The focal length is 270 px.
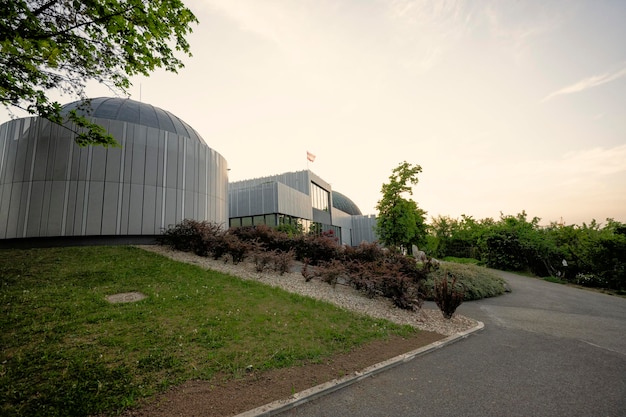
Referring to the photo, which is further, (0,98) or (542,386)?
(0,98)

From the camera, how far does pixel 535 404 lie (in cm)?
402

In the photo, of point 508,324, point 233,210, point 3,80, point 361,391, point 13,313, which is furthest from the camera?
point 233,210

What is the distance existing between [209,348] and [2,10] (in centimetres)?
838

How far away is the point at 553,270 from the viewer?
21.6m

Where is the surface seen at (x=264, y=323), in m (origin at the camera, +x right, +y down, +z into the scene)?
(-1.12, 2.66, 6.34)

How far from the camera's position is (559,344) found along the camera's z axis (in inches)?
263

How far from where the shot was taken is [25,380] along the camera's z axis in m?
3.60

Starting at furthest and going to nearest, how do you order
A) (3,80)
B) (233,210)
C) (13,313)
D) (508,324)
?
(233,210)
(508,324)
(3,80)
(13,313)

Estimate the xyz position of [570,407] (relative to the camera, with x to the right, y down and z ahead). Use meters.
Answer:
(3.72, 2.87, 3.96)

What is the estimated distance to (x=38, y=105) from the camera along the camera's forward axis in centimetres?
757

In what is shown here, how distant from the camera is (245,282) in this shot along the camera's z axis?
9633 mm

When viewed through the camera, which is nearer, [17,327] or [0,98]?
[17,327]

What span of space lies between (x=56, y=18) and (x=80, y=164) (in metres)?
8.85

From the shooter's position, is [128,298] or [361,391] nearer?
[361,391]

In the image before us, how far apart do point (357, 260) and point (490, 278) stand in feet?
24.1

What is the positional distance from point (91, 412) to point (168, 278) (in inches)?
241

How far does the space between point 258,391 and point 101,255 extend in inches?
419

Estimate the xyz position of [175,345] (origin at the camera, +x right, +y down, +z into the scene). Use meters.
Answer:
(-2.45, 2.44, 4.89)

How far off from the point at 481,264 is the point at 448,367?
83.7 ft

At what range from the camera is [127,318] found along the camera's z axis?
5.74 metres

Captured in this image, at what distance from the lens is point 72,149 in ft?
45.6

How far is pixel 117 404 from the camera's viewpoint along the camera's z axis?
135 inches
